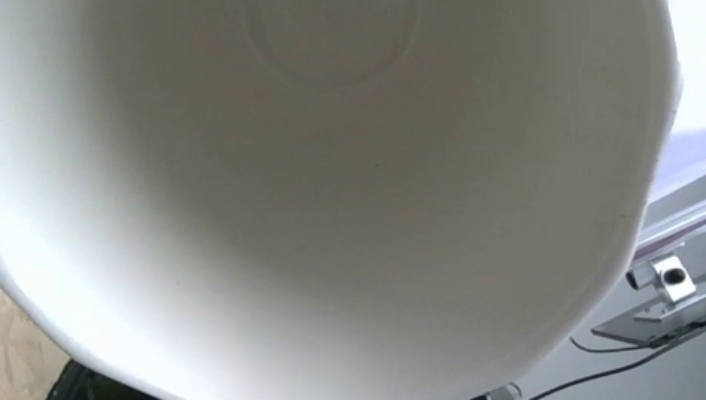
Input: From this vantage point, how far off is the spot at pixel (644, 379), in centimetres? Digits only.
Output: 279.5
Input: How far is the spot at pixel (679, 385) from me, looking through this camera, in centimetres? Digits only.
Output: 282.6
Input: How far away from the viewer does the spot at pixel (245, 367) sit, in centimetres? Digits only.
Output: 8.7
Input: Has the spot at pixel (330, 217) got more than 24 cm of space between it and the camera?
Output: No
